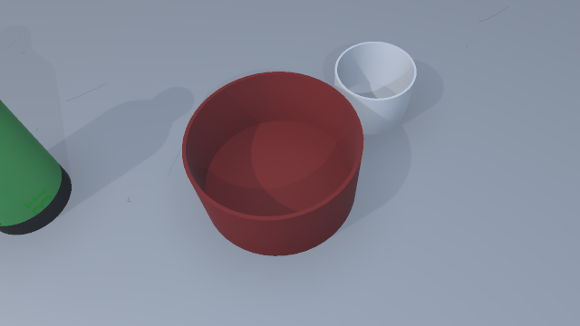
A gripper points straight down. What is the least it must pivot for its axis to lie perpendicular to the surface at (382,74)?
85 degrees
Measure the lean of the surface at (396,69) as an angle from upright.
2 degrees
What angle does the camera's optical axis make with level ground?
57 degrees
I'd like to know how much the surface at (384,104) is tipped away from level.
89 degrees
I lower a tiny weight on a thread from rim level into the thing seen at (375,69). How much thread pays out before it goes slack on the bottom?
1.6 inches
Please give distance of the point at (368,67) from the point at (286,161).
4.0 inches
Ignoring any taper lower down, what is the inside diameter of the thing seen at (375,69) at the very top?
2.1 inches
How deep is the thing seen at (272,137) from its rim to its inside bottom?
1.9 inches
